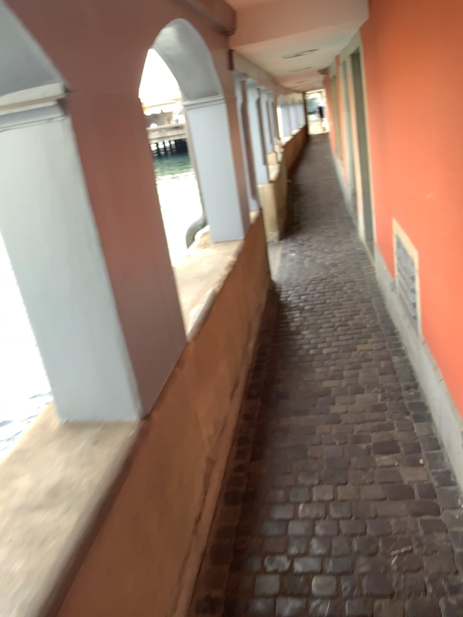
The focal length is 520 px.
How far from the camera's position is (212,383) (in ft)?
7.88

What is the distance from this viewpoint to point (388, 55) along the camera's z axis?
267 centimetres

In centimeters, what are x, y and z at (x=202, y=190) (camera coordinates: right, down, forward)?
(-20, -81, 375)

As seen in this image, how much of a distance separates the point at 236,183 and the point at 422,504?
2.41 metres

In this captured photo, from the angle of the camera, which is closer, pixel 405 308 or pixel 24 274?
pixel 24 274

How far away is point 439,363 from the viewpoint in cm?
236

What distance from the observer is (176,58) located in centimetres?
287

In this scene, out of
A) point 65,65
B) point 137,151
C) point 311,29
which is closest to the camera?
point 65,65

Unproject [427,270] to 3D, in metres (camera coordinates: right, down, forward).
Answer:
(0.95, -0.15, 2.50)

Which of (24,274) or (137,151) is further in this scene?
(137,151)

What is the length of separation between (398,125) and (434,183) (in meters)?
0.81

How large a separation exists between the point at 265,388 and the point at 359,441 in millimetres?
806

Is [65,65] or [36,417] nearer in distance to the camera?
[65,65]

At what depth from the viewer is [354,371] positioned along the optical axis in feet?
10.2

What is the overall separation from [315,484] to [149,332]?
1.06 m

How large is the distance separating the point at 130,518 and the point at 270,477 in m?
1.10

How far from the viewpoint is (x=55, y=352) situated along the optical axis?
5.16ft

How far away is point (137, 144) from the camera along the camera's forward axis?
1.63 m

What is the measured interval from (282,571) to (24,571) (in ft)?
3.47

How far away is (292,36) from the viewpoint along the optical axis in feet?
11.8

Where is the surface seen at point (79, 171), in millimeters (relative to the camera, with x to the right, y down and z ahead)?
(-390, -338, 1340)

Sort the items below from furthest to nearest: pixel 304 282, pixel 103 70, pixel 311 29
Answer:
pixel 304 282, pixel 311 29, pixel 103 70

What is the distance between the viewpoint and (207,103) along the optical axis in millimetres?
3404
